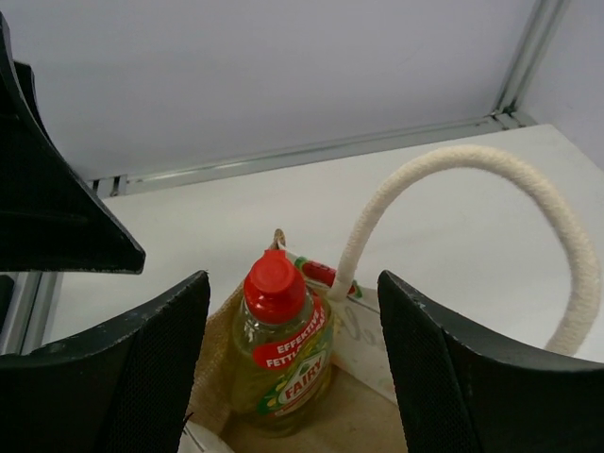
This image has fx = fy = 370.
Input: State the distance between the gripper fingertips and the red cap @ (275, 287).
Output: about 1.7 cm
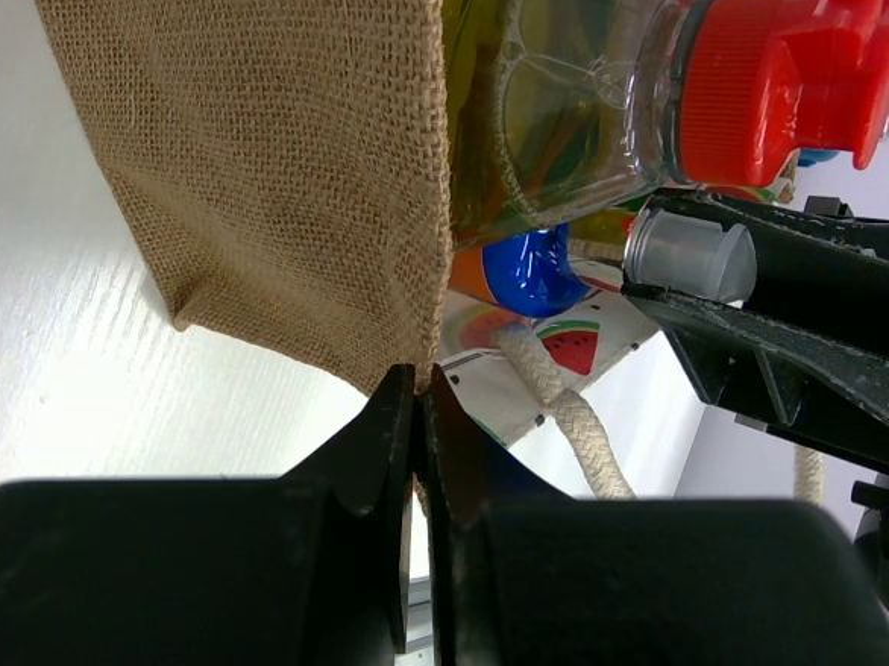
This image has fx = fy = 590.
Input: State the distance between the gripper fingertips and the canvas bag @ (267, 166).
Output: about 6.2 cm
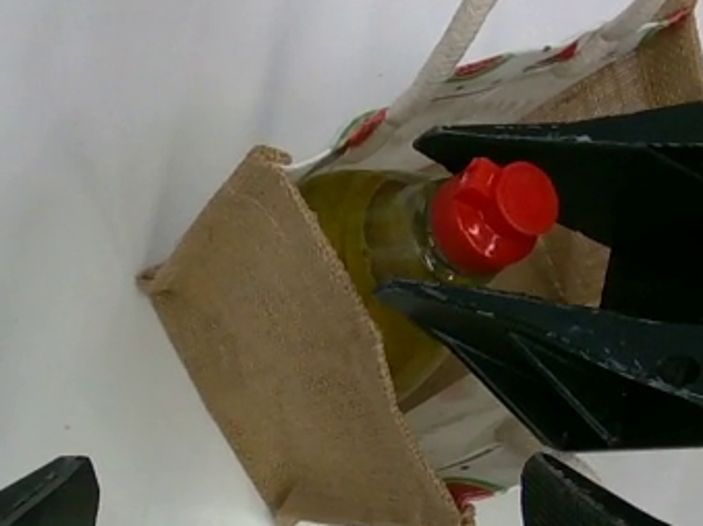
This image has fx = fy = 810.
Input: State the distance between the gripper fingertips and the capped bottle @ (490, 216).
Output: about 10.6 cm
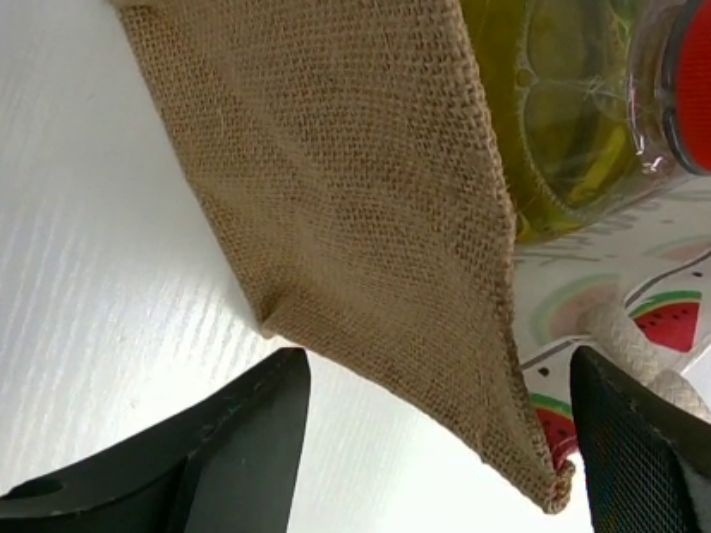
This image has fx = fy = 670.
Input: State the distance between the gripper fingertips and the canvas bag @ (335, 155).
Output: about 5.8 cm
